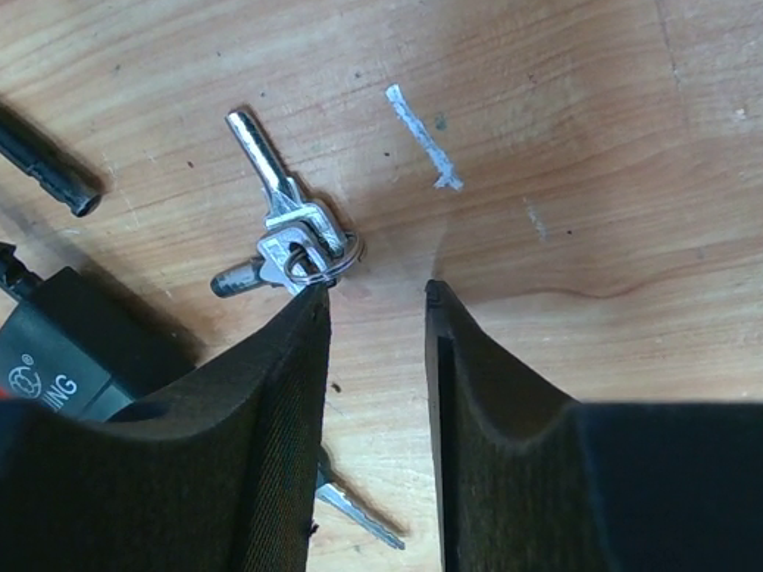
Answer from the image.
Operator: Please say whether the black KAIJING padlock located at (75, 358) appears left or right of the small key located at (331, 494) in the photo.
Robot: Left.
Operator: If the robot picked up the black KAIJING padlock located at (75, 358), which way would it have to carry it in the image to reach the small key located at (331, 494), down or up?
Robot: Down.
